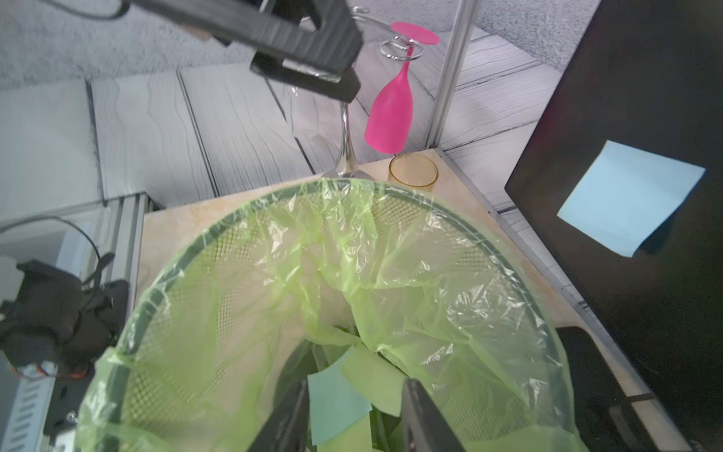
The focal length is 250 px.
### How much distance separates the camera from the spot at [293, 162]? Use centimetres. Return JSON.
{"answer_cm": 60.3}

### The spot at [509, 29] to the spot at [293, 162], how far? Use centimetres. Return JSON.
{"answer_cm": 48.2}

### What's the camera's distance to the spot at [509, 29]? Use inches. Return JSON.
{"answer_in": 17.4}

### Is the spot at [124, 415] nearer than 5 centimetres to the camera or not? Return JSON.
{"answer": false}

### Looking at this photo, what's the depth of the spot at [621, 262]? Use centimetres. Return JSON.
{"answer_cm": 23.7}

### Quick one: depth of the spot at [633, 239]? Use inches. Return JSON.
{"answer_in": 8.8}

